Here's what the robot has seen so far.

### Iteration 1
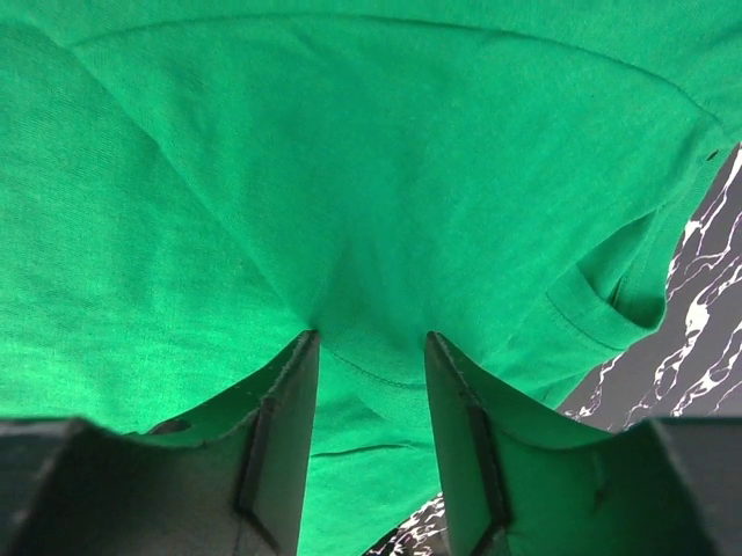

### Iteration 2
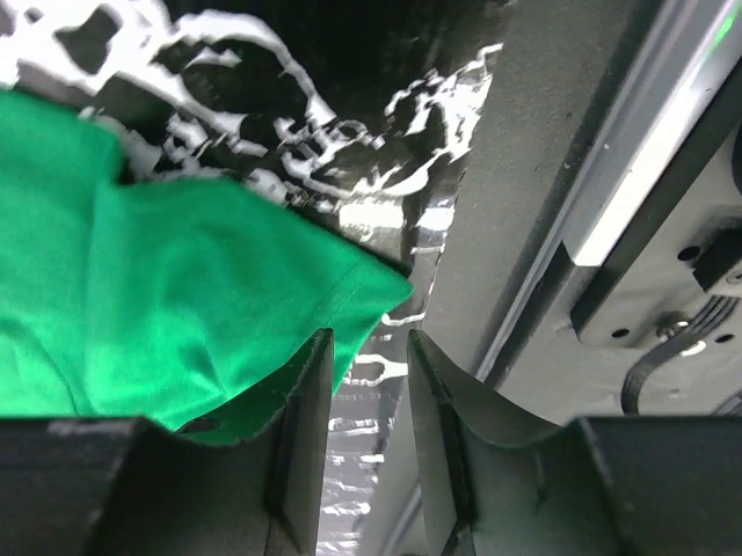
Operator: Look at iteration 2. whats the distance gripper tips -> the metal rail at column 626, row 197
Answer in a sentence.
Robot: The gap is 3.5 inches.
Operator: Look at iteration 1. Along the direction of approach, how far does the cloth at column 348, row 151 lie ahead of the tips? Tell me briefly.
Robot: 1.3 inches more.
